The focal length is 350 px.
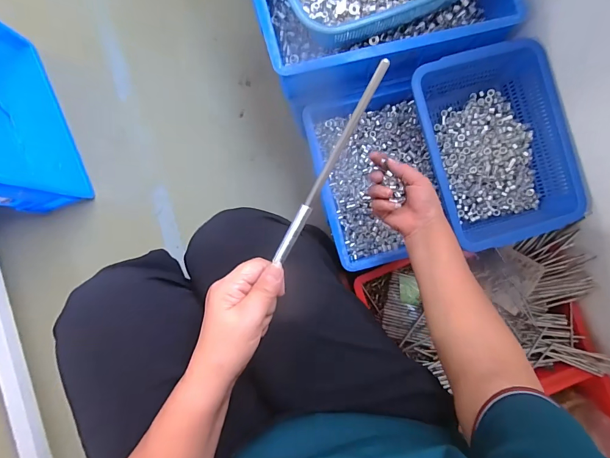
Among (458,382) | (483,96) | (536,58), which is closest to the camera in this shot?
(458,382)

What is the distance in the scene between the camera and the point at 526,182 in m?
0.598

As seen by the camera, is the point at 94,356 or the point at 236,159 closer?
the point at 94,356

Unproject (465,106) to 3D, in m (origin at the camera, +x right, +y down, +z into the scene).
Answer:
(0.298, -0.226, 0.608)

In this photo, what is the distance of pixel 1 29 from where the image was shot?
2.634 ft

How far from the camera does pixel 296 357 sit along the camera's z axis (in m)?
0.418

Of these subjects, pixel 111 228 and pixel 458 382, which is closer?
pixel 458 382

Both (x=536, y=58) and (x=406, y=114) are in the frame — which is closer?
(x=536, y=58)

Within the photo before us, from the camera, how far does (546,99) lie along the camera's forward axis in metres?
0.537

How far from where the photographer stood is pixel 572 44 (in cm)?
54.7

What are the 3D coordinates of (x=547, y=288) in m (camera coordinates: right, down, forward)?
(0.462, 0.113, 0.615)

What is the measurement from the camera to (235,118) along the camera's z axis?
84.9cm

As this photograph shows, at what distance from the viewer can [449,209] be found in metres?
0.535

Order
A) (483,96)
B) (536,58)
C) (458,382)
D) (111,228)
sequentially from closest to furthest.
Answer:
(458,382) < (536,58) < (483,96) < (111,228)

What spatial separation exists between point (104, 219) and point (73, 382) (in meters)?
0.531

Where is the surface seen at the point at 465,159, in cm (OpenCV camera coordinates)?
(28.5, -12.3, 58.5)

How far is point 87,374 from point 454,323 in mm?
393

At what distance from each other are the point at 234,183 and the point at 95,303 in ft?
1.673

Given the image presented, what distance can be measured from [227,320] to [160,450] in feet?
0.392

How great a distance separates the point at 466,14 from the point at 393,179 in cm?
35.6

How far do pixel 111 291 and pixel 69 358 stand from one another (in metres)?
0.070

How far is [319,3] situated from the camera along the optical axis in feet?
1.821

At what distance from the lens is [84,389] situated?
375mm
